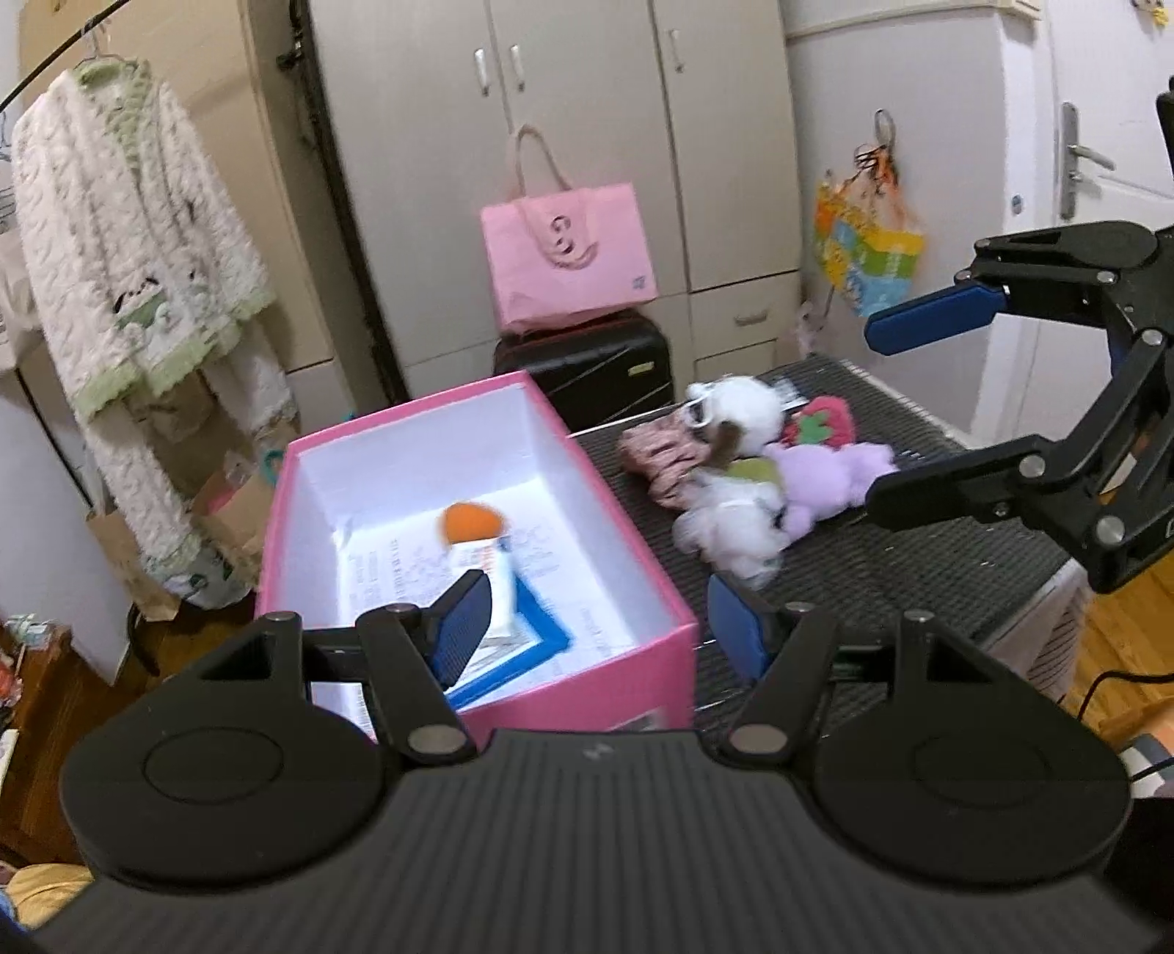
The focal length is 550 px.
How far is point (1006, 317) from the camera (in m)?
0.747
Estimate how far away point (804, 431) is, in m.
0.447
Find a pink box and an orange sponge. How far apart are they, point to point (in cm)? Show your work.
Pink box: pixel (365, 488), depth ≈ 43.7 cm
Orange sponge: pixel (467, 521), depth ≈ 40.6 cm
Gap across the image ≈ 10.1 cm
Depth gap = 43.7 - 40.6 = 3.1 cm
Straight-line distance = √(gap across the image² + depth gap²) = √(10.1² + 3.1²) = 10.6 cm
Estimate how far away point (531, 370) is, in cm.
103.9
